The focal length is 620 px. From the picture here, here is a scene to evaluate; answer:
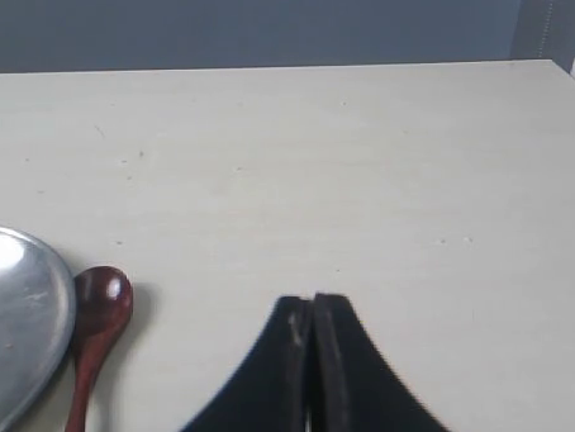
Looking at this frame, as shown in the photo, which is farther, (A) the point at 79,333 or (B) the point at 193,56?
(B) the point at 193,56

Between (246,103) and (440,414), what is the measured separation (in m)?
0.368

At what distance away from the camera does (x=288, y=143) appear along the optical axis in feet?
1.754

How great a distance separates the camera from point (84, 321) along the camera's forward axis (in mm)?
357

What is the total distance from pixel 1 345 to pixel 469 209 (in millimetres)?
314

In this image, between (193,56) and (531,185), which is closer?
(531,185)

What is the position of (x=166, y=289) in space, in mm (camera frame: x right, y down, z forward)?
(-74, 44, 390)

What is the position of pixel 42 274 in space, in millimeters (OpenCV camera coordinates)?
(-144, 34, 381)

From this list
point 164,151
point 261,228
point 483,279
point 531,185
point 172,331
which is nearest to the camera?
point 172,331

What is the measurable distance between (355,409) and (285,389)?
1.0 centimetres

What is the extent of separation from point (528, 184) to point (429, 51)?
519 mm

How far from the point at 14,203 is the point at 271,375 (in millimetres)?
423

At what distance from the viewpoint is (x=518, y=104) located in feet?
1.966

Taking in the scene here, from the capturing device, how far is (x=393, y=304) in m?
0.378

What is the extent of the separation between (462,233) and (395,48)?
57.2 cm

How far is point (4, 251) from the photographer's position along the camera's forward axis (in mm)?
398

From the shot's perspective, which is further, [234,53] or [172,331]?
[234,53]

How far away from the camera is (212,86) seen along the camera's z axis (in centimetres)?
62.9

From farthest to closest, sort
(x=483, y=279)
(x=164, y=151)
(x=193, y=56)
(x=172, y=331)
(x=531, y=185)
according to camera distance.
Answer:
(x=193, y=56), (x=164, y=151), (x=531, y=185), (x=483, y=279), (x=172, y=331)

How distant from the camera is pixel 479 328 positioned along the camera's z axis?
36.3 cm

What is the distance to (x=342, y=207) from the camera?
0.460m

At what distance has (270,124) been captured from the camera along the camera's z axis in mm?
562

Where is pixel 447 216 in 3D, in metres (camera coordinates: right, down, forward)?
(0.117, 0.000, 0.451)
